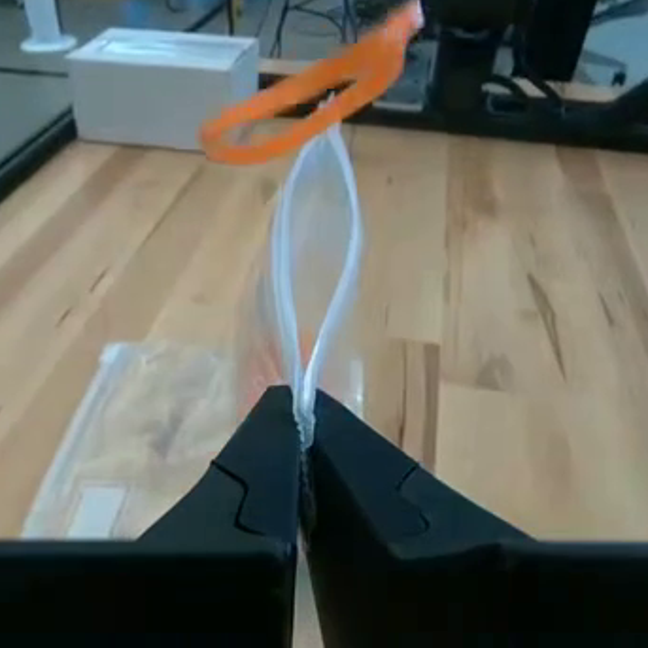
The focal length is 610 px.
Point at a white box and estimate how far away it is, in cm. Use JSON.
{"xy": [157, 80], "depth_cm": 54.5}
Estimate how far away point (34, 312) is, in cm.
40.1
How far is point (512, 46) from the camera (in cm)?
57.4
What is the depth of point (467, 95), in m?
0.592
